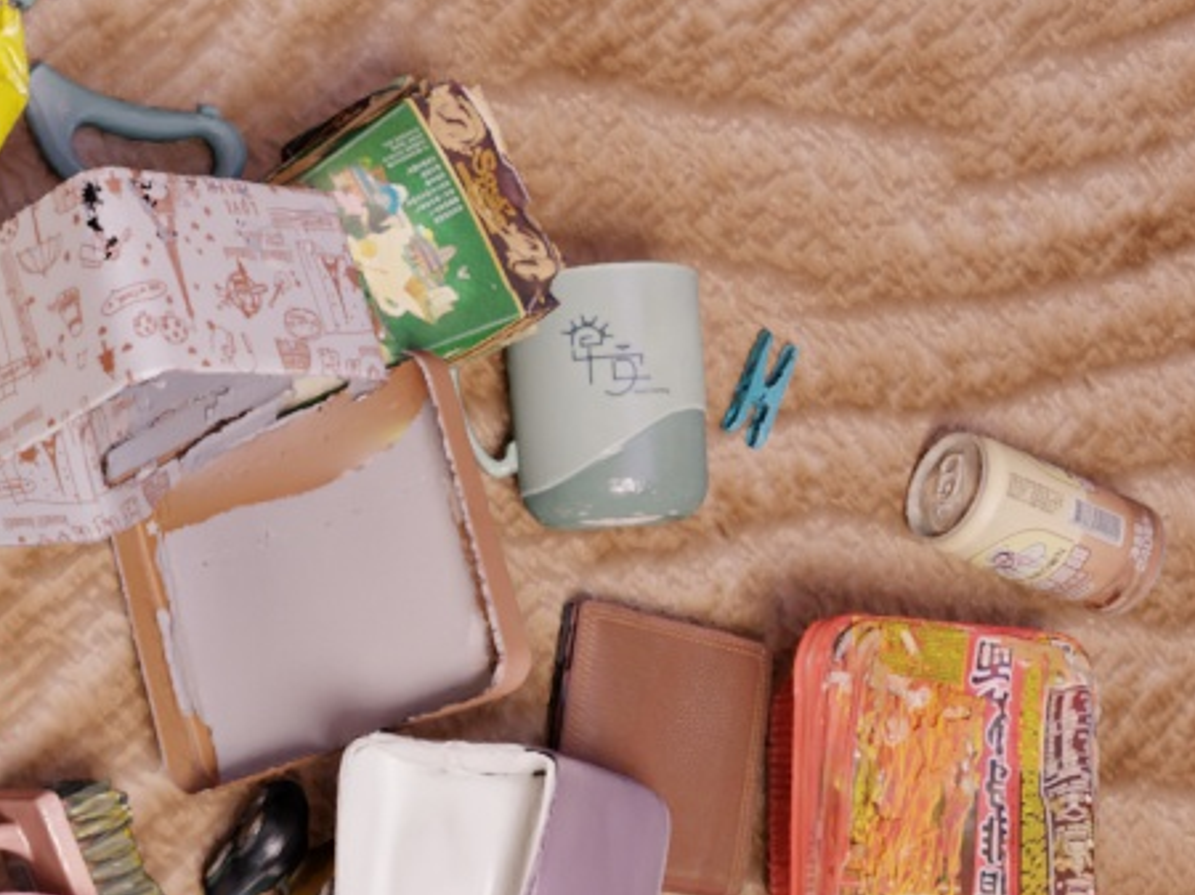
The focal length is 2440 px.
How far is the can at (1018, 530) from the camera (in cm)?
116.2
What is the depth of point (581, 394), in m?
1.01
